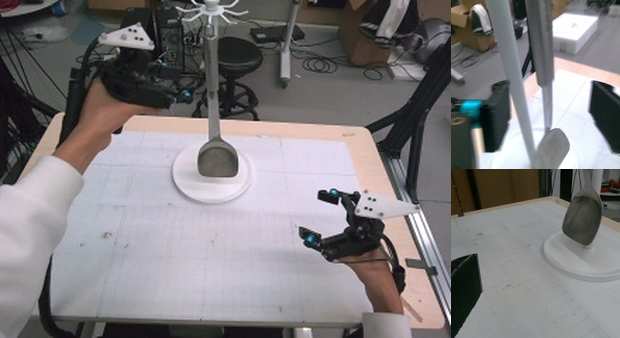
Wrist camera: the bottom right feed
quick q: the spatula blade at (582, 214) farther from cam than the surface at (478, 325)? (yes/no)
Yes
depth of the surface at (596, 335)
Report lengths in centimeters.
About 22.3 centimeters
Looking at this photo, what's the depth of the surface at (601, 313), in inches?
About 9.9 inches
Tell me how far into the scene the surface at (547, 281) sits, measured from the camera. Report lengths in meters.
About 0.317 meters
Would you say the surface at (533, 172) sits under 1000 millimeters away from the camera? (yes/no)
No
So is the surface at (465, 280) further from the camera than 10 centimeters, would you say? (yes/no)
No
